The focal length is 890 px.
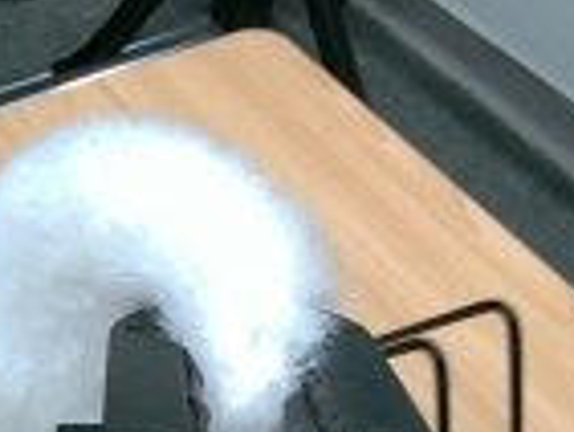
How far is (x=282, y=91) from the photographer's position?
1.887ft

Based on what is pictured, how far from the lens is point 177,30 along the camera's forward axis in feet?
5.510

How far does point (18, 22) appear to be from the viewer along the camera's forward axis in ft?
5.200

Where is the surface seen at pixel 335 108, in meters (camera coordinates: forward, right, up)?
(0.573, 0.028, 0.066)

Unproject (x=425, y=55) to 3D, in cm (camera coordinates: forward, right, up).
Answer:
(171.2, 24.3, 28.7)

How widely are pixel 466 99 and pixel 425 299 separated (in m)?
1.219

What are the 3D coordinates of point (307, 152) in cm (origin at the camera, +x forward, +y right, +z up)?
(53.9, 1.0, 3.6)

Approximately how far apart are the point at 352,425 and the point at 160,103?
18.91 inches

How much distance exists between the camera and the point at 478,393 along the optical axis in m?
0.436

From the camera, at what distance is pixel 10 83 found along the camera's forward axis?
1465 millimetres

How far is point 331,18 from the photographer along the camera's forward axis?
147.4cm

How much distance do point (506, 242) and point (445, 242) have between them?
3.6 centimetres

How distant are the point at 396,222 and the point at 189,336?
41.4 centimetres

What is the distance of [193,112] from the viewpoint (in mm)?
547

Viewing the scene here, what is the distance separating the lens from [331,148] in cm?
54.6

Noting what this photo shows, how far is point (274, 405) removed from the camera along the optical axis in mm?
95
